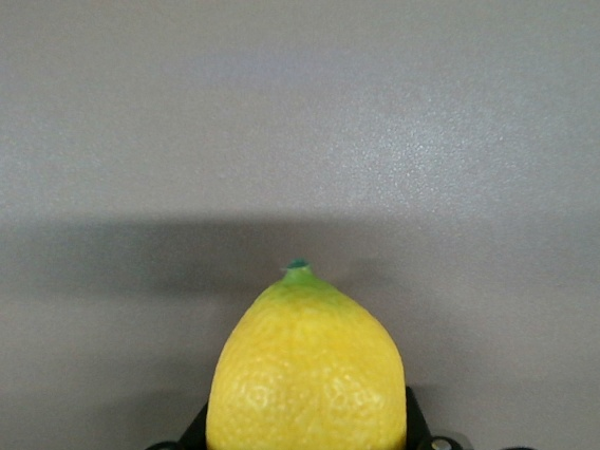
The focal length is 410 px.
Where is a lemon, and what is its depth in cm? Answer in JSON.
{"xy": [306, 416], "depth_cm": 10.4}
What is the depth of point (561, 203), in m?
0.148
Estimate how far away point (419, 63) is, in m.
0.141
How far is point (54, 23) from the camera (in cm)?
13.8
